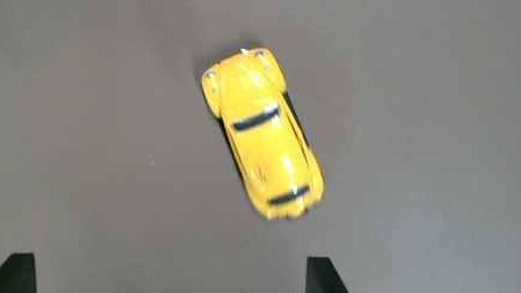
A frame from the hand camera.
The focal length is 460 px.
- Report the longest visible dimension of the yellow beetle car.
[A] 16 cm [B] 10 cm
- [B]
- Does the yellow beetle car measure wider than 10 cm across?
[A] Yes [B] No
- [B]
